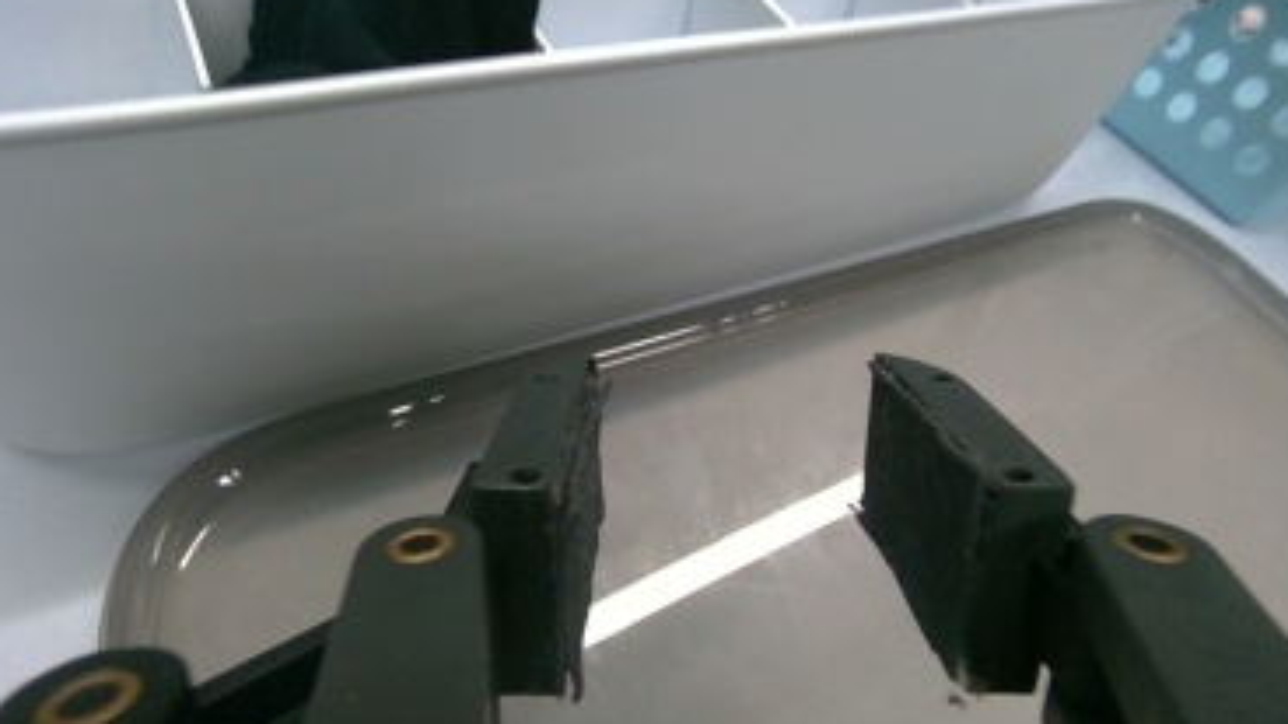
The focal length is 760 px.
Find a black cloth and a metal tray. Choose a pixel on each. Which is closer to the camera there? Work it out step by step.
Black cloth: at (351, 12), depth: about 13.3 cm
Metal tray: at (1212, 421), depth: about 20.2 cm
Depths: 13.3 < 20.2
Answer: black cloth
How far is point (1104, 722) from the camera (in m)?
0.061
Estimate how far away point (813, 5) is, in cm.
22.9
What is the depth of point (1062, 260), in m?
0.232
